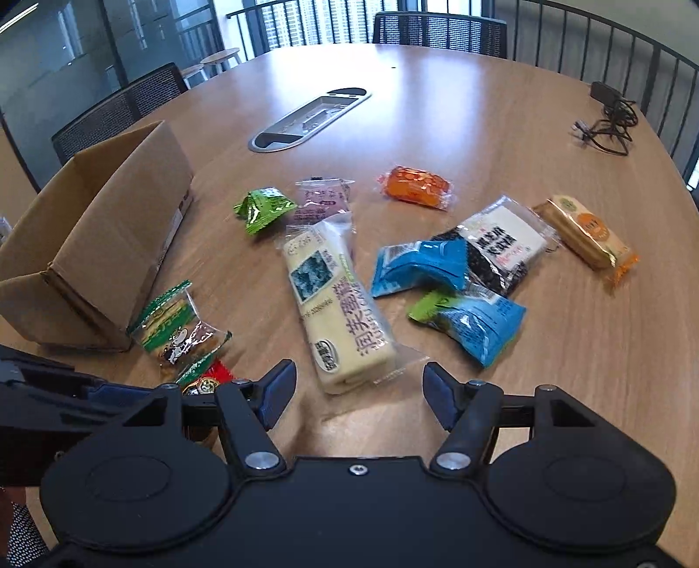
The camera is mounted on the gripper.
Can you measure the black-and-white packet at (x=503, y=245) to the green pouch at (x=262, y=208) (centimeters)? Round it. Roughly 19 centimeters.
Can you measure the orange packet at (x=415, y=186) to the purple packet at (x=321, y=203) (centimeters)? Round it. Roughly 8 centimeters.
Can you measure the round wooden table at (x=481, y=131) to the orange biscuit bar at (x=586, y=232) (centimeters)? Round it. Roughly 22 centimeters.
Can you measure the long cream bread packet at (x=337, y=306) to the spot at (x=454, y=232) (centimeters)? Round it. Roughly 11 centimeters.
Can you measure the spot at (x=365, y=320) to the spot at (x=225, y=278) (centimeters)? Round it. Roughly 13 centimeters.
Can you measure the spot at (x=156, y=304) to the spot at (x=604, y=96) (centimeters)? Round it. Roughly 86 centimeters.
